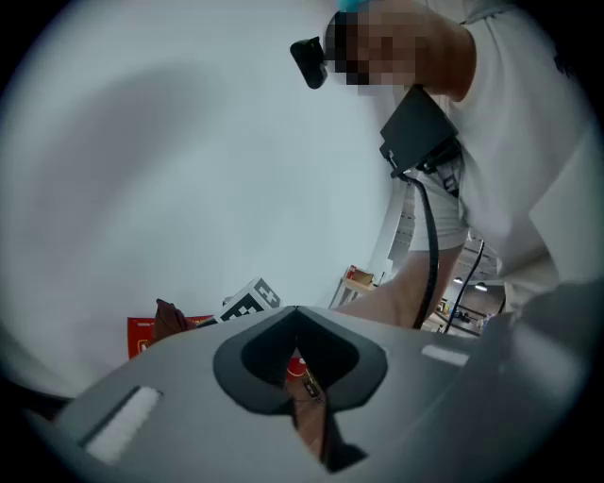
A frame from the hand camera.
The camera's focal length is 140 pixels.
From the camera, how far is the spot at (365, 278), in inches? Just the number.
46.0

